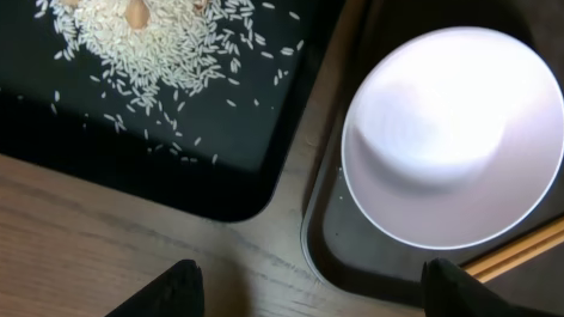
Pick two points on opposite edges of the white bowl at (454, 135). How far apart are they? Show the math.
Physical span ≈ 12.1 cm
Edge pixels: (454, 28), (454, 248)
Span in pixels = 248 − 28 = 220 px
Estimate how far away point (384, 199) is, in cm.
23.0
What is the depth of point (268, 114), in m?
0.24
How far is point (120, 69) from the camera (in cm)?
22.8
